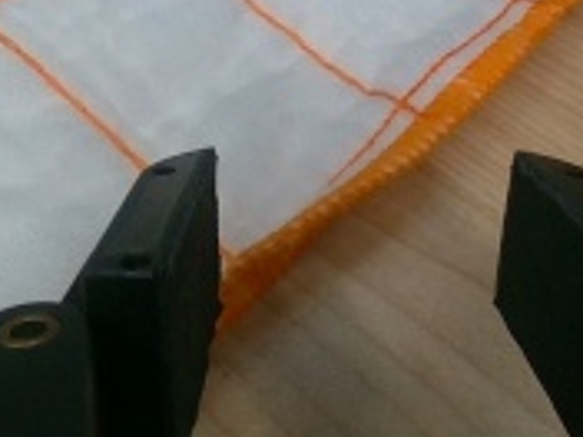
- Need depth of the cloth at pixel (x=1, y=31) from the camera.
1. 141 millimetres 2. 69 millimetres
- 1
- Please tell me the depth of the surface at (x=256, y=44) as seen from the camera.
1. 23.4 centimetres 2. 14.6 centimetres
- 2
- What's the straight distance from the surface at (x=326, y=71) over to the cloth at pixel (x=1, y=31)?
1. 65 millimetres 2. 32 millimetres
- 1
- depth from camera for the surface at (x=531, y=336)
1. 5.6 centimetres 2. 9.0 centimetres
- 2
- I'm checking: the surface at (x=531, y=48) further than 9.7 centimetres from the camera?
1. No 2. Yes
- 2
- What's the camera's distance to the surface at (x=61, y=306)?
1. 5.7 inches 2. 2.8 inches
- 2
